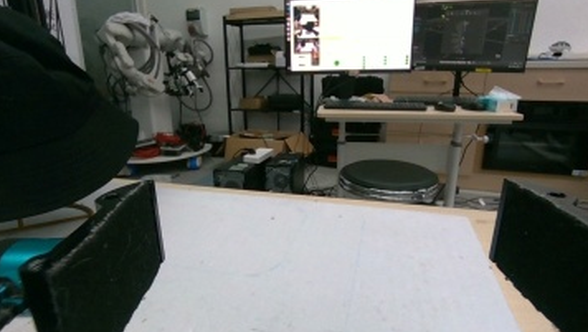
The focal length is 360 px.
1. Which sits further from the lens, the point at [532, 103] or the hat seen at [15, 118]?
the point at [532, 103]
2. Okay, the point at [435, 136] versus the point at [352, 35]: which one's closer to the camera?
the point at [352, 35]
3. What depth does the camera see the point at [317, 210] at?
0.48 metres
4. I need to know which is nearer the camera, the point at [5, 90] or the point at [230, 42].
the point at [5, 90]
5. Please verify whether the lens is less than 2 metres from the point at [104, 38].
no
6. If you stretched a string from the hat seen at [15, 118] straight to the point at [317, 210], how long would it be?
0.35 metres
